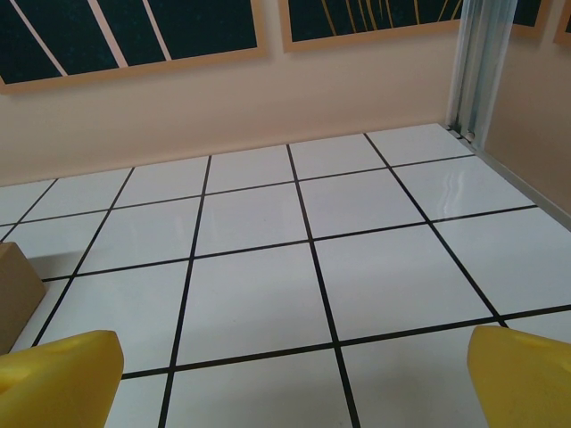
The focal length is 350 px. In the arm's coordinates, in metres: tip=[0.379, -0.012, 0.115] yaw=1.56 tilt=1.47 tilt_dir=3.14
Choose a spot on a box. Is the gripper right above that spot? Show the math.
Box: at (22, 289)
Where the gripper would land: below the picture
Error right in the picture ≈ -0.205 m
Error up in the picture ≈ 0.127 m
Picture right, in the arm's axes = (cos(yaw), sin(yaw)) = (cos(1.56), sin(1.56)) = (0.011, 1.000)
Picture up, in the arm's axes = (-sin(yaw), cos(yaw)) = (-1.000, 0.011)
Move = error right × picture right + error up × picture up = -0.205 × (0.011, 1.000) + 0.127 × (-1.000, 0.011) = (-0.129, -0.204) m
New position = tip + move = (0.379, -0.012) + (-0.129, -0.204) = (0.250, -0.216) m
Length of the move = √((-0.129)² + (-0.204)²) = 0.241 m
Lined up (within 0.02 m)? 0.241 ≥ 0.02, so no
